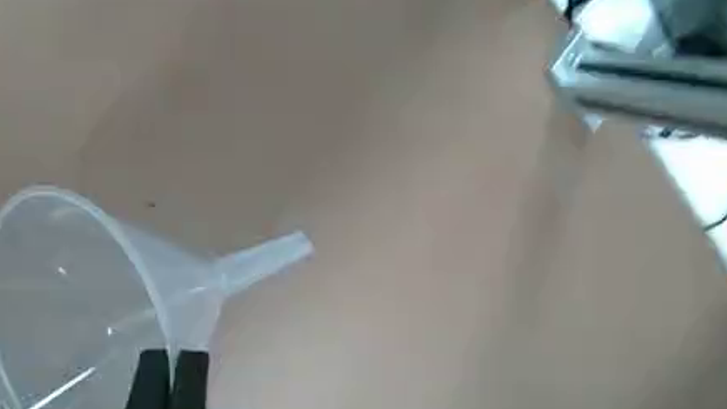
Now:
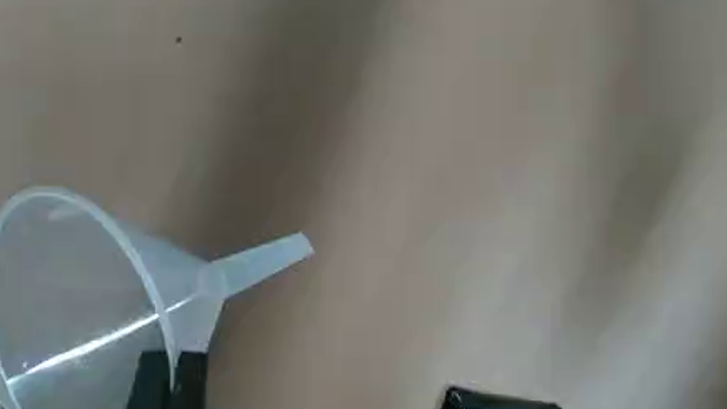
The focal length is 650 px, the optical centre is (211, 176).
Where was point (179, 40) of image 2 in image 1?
[151, 205]
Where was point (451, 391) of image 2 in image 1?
out of view
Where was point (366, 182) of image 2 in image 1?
[269, 377]
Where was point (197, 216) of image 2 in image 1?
hidden
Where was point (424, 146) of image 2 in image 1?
[329, 358]
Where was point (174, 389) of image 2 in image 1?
on the gripper
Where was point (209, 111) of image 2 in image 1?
hidden
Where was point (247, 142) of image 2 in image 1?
hidden
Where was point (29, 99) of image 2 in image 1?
out of view
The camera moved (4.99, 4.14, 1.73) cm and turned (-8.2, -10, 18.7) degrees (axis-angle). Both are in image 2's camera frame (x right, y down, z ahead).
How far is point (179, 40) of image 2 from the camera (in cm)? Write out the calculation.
Same point in image 1: (151, 205)
Lens distortion: small
With the camera's turn undone = (151, 205) rotated by (8.2, 10, -18.7) degrees = (260, 112)
Shift in x = 260 - 179 = 81 px
Pixels from centre = 260 - 211 = 49 px
Depth = (focal length * move right - pixels from centre * move ahead) / shift = (650 * 4.99 - 49 * 1.73) / 81 = (3243.5 - 84.77) / 81 = 3158.73 / 81 = 39.0 cm
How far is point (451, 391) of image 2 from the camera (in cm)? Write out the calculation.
Same point in image 1: out of view, so can't triangulate
Estimated depth ≈ 53.2 cm
